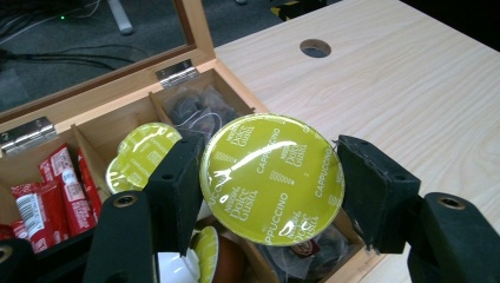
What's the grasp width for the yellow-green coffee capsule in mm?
46 millimetres
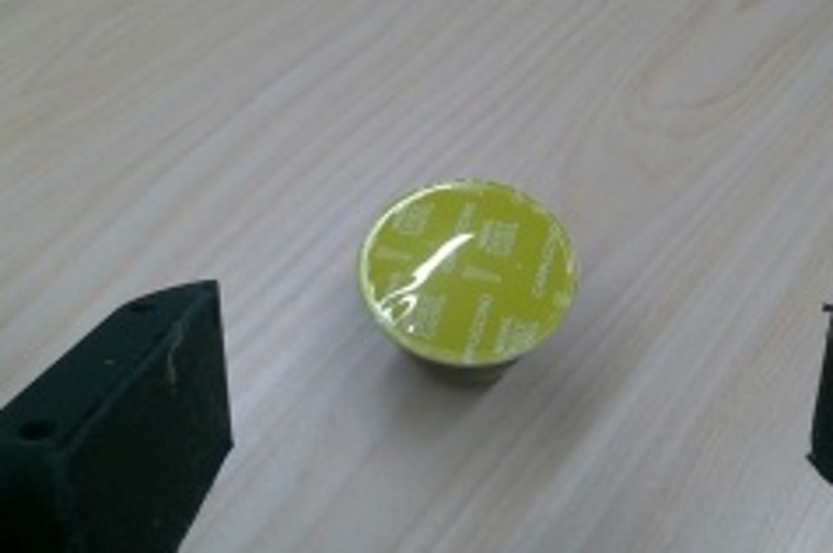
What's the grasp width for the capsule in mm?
52 millimetres
